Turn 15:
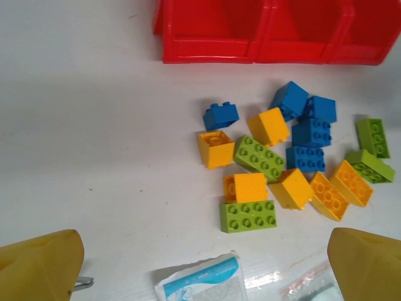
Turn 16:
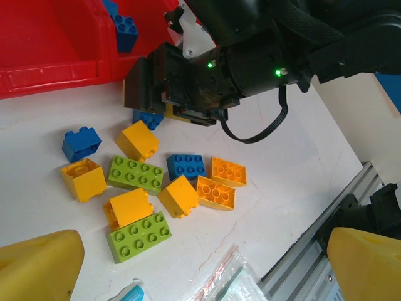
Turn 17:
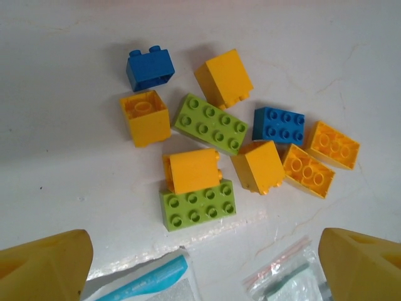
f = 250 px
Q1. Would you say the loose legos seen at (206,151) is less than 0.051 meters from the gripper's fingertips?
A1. No.

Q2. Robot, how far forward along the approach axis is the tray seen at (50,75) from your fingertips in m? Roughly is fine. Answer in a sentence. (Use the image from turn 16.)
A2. In the gripper's forward direction, the gap from the tips to the tray seen at (50,75) measures 0.20 meters.

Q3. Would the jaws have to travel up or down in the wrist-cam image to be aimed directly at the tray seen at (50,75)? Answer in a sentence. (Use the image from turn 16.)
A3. In the wrist camera frame, the gripper points at the tray seen at (50,75) by going up.

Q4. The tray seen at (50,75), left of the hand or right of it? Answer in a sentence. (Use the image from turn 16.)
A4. To reach the tray seen at (50,75), the hand has to go left.

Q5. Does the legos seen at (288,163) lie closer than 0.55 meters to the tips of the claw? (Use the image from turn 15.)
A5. Yes.

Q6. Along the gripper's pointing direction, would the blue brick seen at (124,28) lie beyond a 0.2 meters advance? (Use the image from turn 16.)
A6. Yes.

